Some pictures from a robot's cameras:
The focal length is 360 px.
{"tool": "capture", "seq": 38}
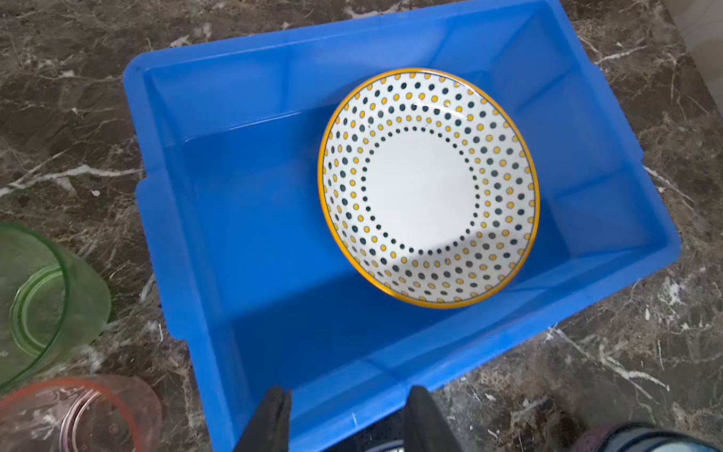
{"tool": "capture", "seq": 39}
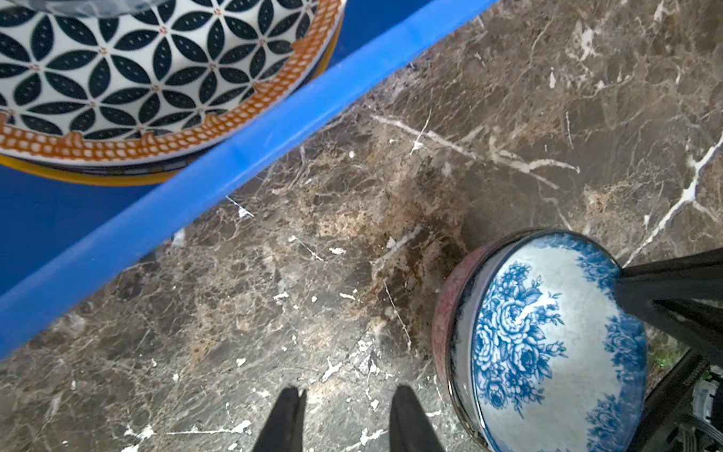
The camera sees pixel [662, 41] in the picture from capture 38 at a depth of 500 mm.
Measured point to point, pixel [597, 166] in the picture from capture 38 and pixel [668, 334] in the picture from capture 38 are 204 mm apart.
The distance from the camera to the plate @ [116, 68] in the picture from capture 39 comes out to 149 mm.
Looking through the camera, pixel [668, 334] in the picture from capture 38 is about 397 mm away.
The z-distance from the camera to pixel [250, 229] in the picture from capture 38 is 301 mm.
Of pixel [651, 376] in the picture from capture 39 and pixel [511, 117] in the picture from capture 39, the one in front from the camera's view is pixel [511, 117] in the picture from capture 39.
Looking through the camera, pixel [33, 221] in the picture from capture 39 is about 162 mm away.
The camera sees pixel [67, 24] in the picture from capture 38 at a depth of 300 mm.
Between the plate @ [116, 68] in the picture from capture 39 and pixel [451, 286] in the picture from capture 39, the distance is 188 mm.
